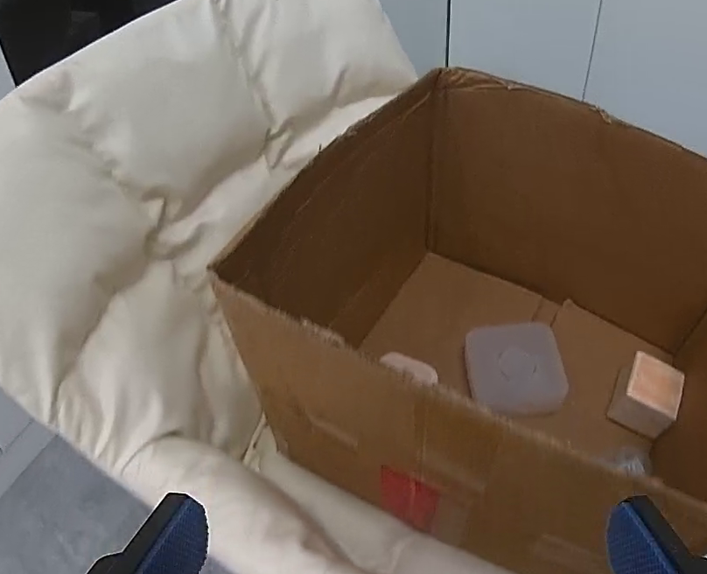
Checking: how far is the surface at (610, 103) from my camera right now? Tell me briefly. 122.6 cm or so.
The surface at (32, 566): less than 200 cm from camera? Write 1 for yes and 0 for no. 1
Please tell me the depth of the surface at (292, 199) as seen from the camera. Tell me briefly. Maybe 32.3 cm.
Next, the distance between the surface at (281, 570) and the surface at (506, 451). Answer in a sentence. I'd say 14.3 cm.
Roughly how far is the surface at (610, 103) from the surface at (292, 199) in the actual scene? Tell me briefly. About 121.4 cm, straight-line.
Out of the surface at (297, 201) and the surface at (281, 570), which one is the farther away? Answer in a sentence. That's the surface at (297, 201).
